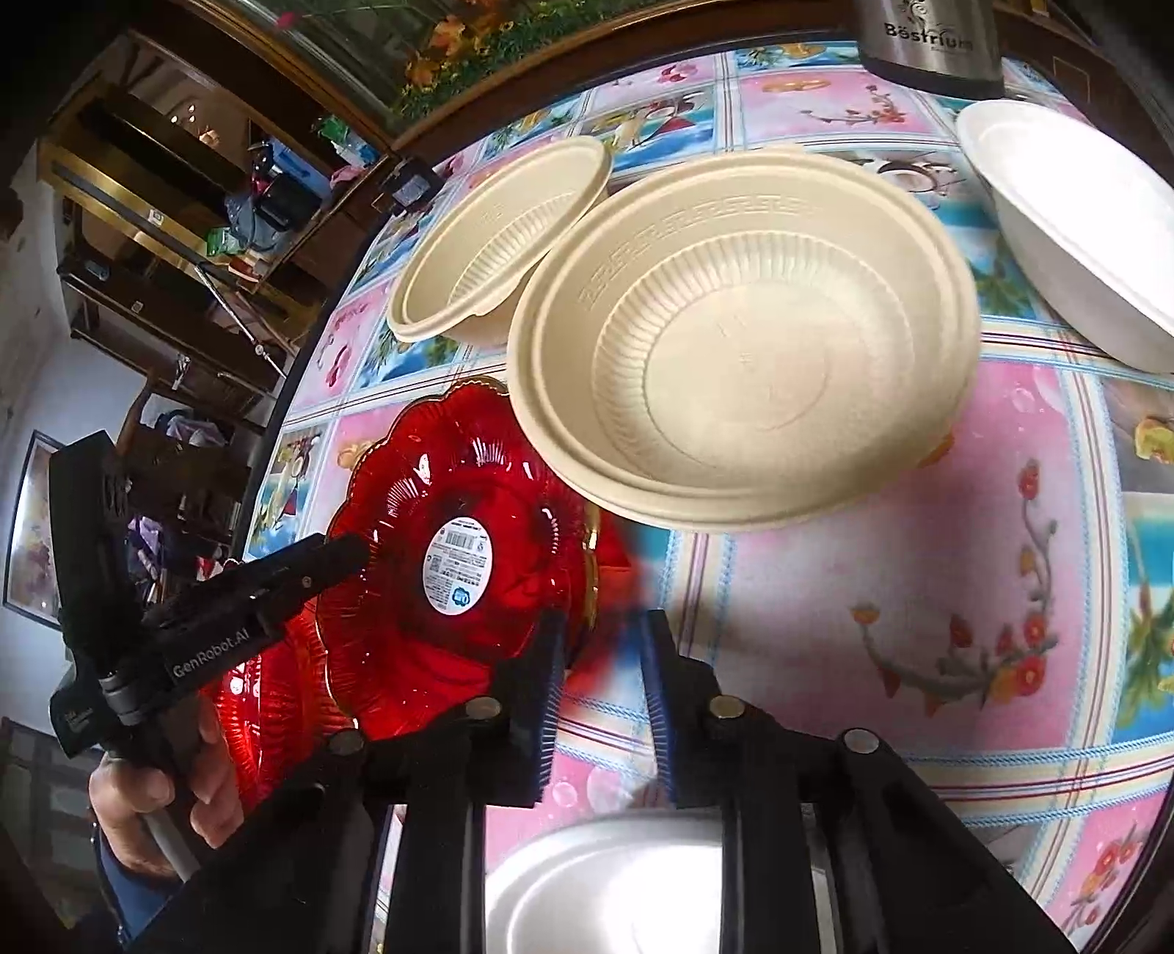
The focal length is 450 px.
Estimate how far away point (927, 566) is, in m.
0.11
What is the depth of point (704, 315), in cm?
17.0
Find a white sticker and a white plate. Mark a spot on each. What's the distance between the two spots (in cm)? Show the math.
White sticker: at (455, 541), depth ~ 19.4 cm
White plate: at (624, 889), depth ~ 11.3 cm
Gap in the image plane ~ 13.6 cm
Depth gap = 19.4 - 11.3 = 8.1 cm
Total distance = sqrt(gap in the image plane**2 + depth gap**2) = sqrt(13.6**2 + 8.1**2) = 15.8 cm
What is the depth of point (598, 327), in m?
0.16
